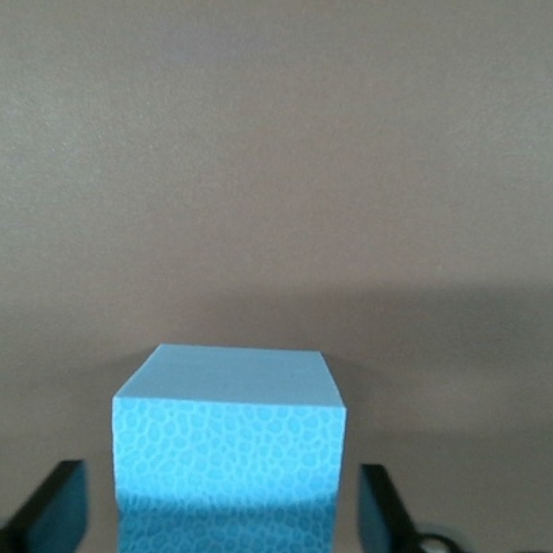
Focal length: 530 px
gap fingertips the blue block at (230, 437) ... 4.0 cm.
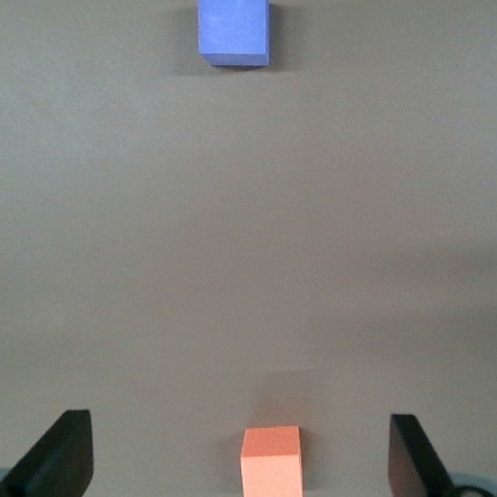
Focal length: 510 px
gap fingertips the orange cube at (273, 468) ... 39.1 cm.
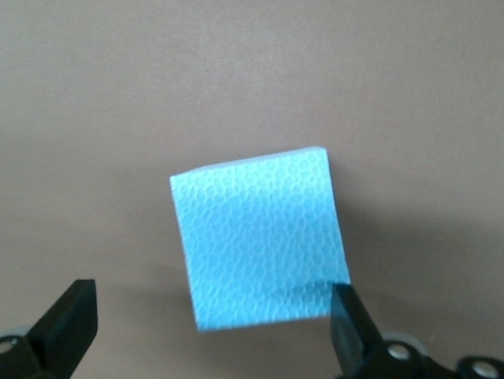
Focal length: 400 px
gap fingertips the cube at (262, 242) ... 2.7 cm.
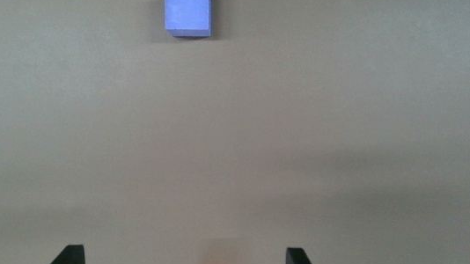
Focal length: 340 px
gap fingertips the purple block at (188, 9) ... 36.9 cm.
